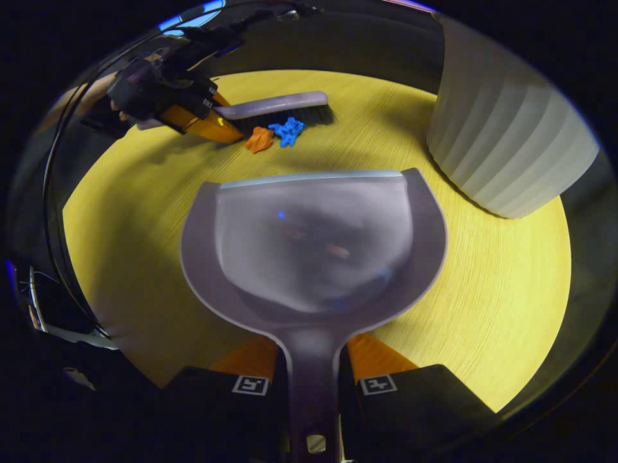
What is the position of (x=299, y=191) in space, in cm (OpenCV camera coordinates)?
(-0.8, -4.0, 17.9)

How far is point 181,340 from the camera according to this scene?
0.14m

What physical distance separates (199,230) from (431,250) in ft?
0.60

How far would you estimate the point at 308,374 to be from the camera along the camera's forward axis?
82mm

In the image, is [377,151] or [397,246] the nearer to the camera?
[397,246]

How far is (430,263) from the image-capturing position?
0.401 ft

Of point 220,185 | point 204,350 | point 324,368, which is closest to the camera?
point 324,368

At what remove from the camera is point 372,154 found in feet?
0.70

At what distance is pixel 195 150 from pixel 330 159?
211 millimetres

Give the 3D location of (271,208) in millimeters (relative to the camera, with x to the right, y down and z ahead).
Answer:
(-32, -23, 177)

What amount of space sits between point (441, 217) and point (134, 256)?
1.080 ft

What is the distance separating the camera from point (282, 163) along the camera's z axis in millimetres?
219

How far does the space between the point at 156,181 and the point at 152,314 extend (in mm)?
219

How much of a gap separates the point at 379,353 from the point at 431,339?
7.1cm

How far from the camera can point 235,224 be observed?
17.5 centimetres

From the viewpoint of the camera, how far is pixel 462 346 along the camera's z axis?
11.1 centimetres

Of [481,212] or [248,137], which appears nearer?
[481,212]

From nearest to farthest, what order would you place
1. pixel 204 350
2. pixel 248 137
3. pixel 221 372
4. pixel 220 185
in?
pixel 221 372
pixel 204 350
pixel 220 185
pixel 248 137

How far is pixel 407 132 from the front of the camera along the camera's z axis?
22.8 centimetres

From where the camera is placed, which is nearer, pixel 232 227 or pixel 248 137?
pixel 232 227

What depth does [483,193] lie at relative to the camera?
0.491 feet

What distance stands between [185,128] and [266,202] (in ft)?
0.48

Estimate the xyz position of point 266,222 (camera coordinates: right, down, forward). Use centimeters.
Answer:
(-3.6, -0.9, 17.3)
